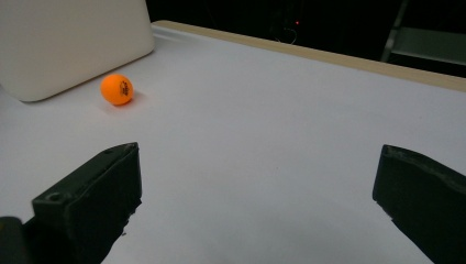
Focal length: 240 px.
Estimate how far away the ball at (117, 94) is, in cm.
31.5
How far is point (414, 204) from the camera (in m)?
0.068
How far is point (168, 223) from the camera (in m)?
0.190
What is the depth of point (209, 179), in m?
0.221
